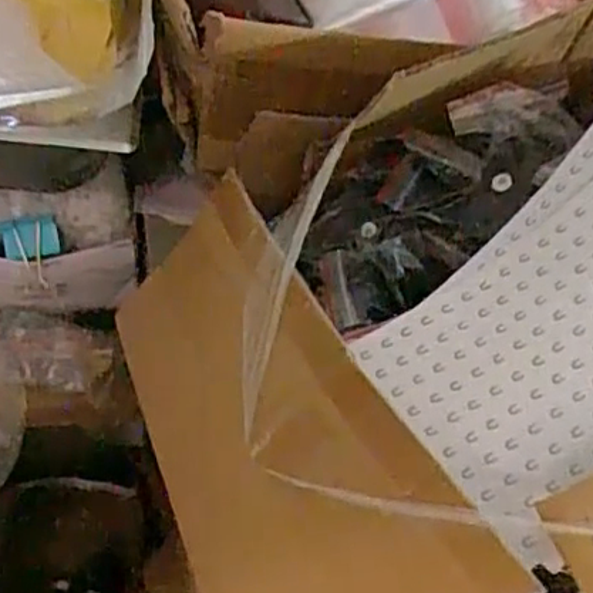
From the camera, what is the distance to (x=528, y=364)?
1.225ft

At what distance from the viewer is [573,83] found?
0.495 meters

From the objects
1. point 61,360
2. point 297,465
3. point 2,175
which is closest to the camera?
point 297,465

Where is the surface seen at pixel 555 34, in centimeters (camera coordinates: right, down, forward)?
(14.5, -14.7, 47.2)

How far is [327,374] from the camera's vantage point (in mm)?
360

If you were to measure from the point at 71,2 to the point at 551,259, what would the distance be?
437 mm

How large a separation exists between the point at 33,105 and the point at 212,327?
0.644 ft

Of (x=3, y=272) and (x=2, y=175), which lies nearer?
(x=2, y=175)

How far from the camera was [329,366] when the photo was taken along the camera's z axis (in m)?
0.362

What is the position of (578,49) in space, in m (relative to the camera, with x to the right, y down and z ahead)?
(0.161, -0.142, 0.484)

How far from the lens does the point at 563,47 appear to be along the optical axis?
0.482m

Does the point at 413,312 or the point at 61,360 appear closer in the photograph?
the point at 413,312

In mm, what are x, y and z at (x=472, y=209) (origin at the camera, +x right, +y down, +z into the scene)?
(98, -48, 466)

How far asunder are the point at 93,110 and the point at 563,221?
0.295 metres

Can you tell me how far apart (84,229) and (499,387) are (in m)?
0.350

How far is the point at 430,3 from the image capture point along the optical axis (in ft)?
1.799

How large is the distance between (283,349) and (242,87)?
0.209 meters

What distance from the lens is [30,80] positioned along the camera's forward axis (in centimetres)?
52.9

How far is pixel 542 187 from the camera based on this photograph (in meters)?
0.432

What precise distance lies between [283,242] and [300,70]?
13.9cm

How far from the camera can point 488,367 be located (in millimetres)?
376

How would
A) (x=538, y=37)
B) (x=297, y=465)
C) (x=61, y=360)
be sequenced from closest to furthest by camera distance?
(x=297, y=465) → (x=538, y=37) → (x=61, y=360)
